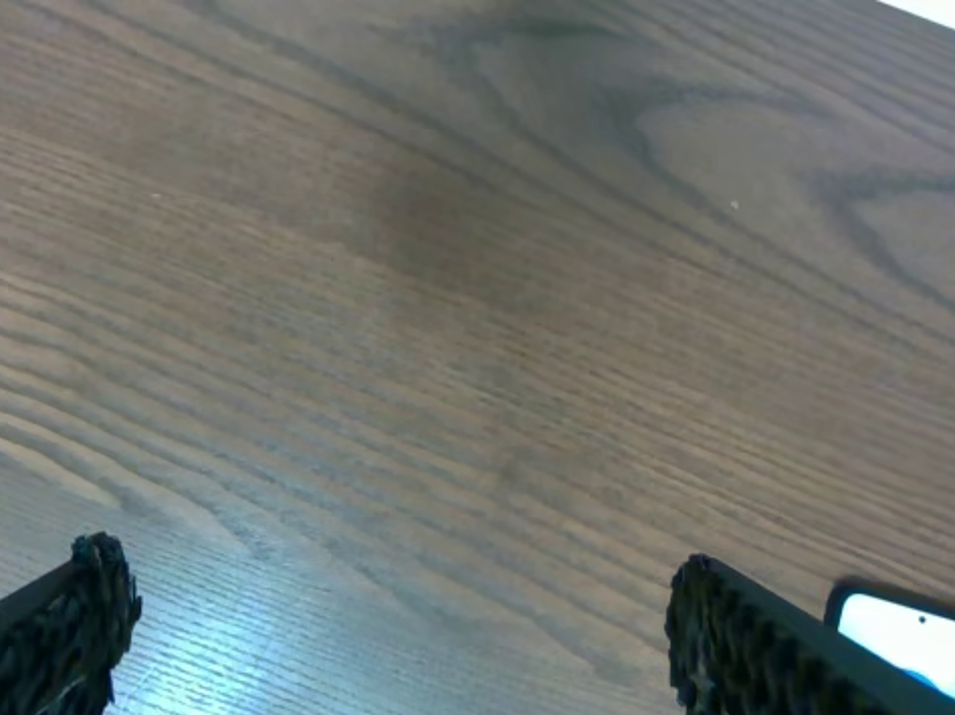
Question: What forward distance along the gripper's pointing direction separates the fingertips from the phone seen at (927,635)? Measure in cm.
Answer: 13

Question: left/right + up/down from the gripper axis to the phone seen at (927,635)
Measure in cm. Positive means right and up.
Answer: (23, -16)

